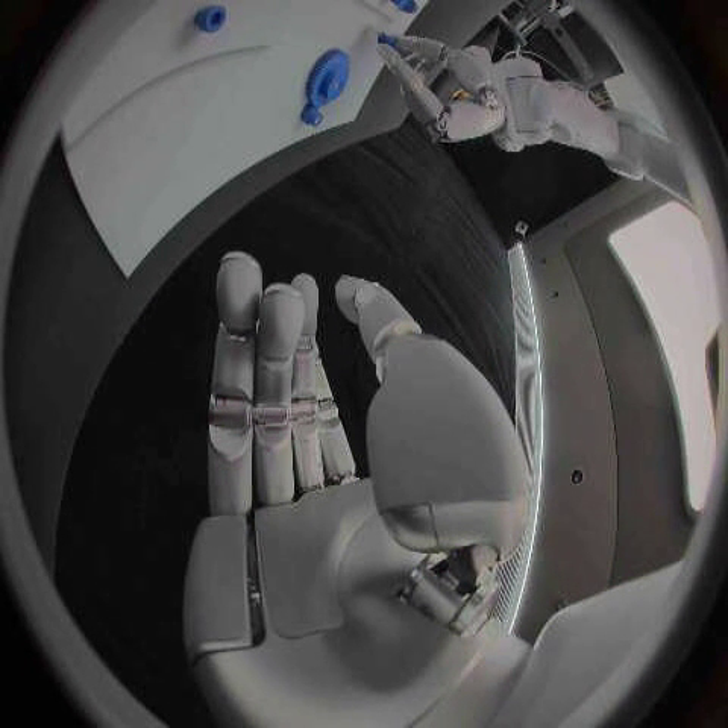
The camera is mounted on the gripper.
Along the viewing direction, how far away is pixel (505, 166)?
A) 2.6 feet B) 5.1 feet C) 1.4 feet D) 0.7 feet
Answer: B) 5.1 feet
what depth is pixel (502, 226) at
A) 7.1 feet B) 3.6 feet
Answer: A) 7.1 feet
How far away does pixel (480, 257) sit from the point where this was shot?
A) 8.2 feet B) 5.2 feet C) 13.0 feet D) 3.3 feet
Answer: B) 5.2 feet
From the camera, how far is pixel (405, 237)?
A) 1.1 feet B) 1.6 feet C) 3.3 feet D) 2.3 feet
Answer: C) 3.3 feet
